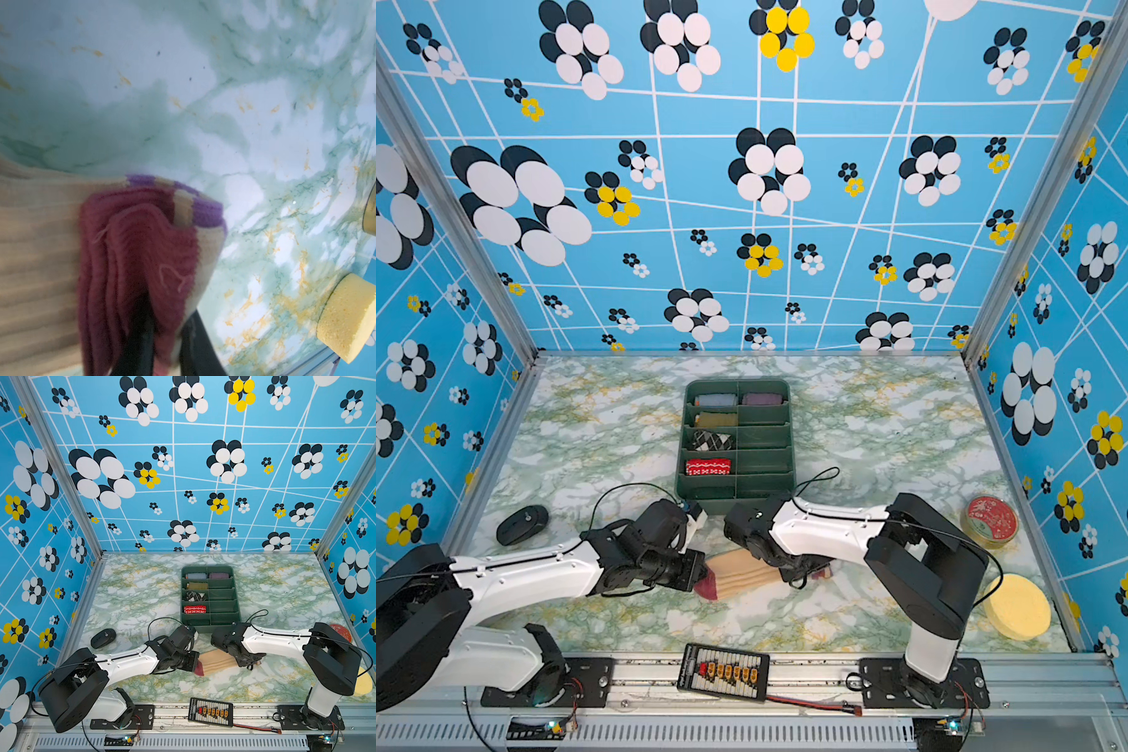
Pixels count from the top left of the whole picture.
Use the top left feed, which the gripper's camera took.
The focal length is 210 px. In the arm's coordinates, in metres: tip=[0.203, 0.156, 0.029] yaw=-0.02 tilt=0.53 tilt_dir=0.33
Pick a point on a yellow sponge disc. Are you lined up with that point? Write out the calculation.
Yellow sponge disc: at (349, 315)
Spot straight below the gripper: (144, 275)
Gap right in the image ≈ 0.257 m
Gap up in the image ≈ -0.143 m
Image right, in the arm's axes = (cos(yaw), sin(yaw)) = (cos(-0.02), sin(-0.02)) = (1.000, -0.020)
Image up, in the arm's axes = (-sin(yaw), cos(yaw)) = (0.020, 1.000)
Move = gap right × image right + gap up × image up = 0.257 × (1.000, -0.020) + (-0.143) × (0.020, 1.000) = (0.254, -0.148) m
Target = tip + move = (0.203, 0.156) + (0.254, -0.148) = (0.457, 0.008) m
Length of the move = √(0.254² + (-0.148)²) = 0.294 m
Lined up (within 0.02 m)? 0.294 ≥ 0.02, so no
